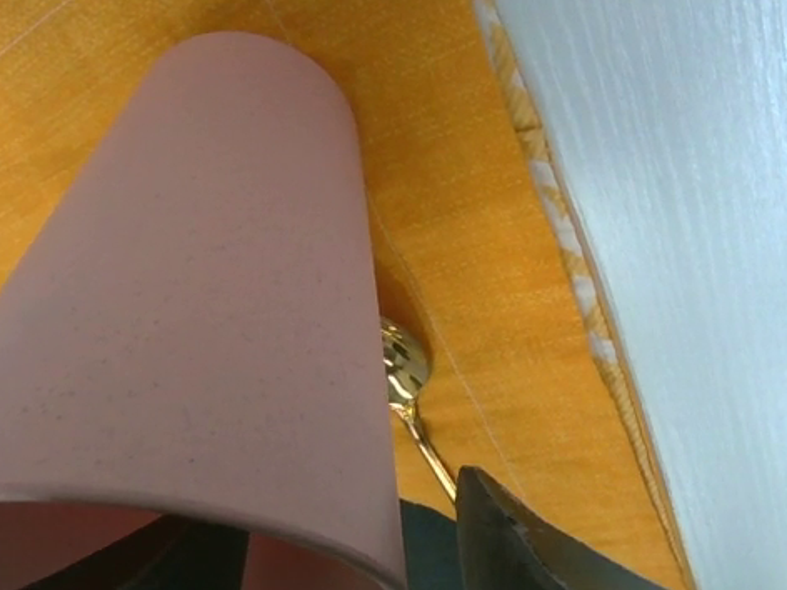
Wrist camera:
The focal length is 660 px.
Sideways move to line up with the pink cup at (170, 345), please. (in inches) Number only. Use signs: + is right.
-1.0
